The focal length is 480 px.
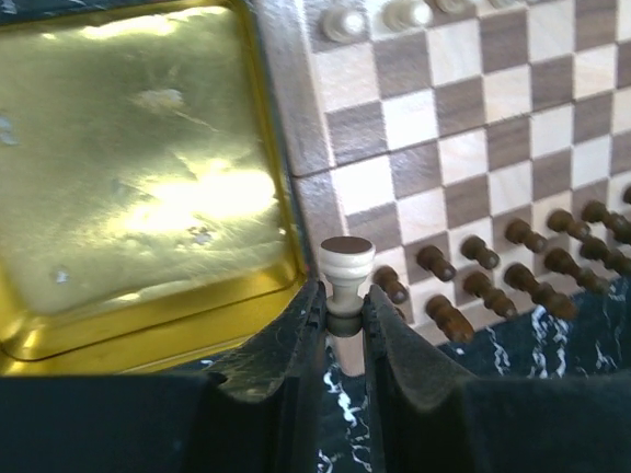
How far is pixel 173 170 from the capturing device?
258 millimetres

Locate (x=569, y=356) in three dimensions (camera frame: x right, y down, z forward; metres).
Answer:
(0.223, 0.105, 0.399)

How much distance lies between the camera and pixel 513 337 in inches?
14.69

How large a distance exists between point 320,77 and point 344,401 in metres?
0.236

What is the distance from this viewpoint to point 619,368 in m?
0.423

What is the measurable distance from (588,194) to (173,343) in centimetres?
27.9

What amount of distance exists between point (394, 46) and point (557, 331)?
0.920 ft

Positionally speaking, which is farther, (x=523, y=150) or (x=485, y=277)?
(x=485, y=277)

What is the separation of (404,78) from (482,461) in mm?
240

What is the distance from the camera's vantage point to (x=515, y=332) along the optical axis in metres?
0.371

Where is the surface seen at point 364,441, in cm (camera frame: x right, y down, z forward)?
(3.9, 16.3, 37.5)

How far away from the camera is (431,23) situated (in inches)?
9.39

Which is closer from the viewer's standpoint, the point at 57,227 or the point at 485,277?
the point at 57,227

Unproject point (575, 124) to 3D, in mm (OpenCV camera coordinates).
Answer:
(161, -70, 281)

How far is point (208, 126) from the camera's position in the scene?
253mm

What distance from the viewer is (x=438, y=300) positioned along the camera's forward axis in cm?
30.1

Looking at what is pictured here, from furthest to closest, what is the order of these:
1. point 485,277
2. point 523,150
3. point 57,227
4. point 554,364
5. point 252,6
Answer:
point 554,364, point 485,277, point 523,150, point 57,227, point 252,6

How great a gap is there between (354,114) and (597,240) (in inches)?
7.81

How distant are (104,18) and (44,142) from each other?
67 millimetres

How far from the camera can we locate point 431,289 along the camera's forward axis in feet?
0.990

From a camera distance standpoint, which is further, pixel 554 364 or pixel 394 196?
pixel 554 364

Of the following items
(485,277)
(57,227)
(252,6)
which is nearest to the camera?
(252,6)

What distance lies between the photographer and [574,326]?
38.6 cm
